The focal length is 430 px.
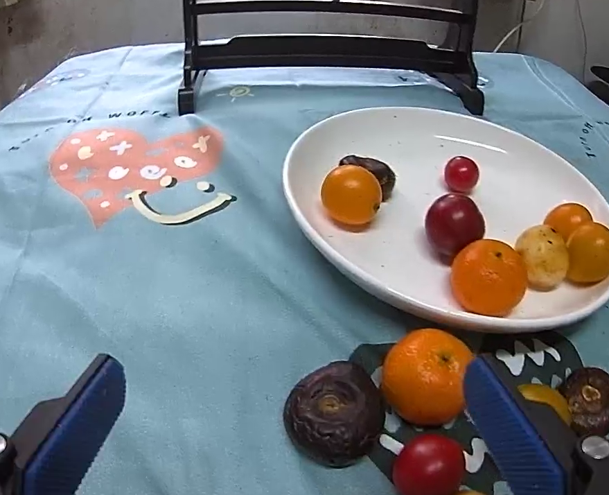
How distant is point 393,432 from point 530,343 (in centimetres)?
10.2

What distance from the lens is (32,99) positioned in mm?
441

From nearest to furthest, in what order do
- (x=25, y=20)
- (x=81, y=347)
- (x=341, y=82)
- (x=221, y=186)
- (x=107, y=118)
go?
(x=81, y=347), (x=221, y=186), (x=107, y=118), (x=341, y=82), (x=25, y=20)

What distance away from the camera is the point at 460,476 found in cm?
14.8

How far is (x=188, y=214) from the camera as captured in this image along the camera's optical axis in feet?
0.947

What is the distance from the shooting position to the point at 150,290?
0.236 m

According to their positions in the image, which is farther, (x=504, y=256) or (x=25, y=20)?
(x=25, y=20)

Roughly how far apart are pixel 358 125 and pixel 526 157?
0.158 metres

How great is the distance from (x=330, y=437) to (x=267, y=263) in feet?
0.407

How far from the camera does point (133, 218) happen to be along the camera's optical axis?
0.923ft

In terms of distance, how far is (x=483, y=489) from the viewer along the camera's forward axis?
0.160m

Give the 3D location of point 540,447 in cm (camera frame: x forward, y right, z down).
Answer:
(6.9, 4.8, 4.0)

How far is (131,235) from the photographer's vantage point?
0.270 meters

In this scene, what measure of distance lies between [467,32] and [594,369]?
43.6 cm

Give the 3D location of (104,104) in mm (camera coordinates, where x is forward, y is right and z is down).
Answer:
(435, -231, -165)

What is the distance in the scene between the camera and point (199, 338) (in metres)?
0.215

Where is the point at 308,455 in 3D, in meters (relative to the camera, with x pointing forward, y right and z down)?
(0.172, 0.002, 0.092)

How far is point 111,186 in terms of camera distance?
0.307m

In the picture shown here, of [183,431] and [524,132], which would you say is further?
[524,132]

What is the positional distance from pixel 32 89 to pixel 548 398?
2.114 ft

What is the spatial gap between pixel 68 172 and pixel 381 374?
28.5cm

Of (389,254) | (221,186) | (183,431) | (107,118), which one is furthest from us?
(107,118)

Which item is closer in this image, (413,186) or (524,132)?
(413,186)
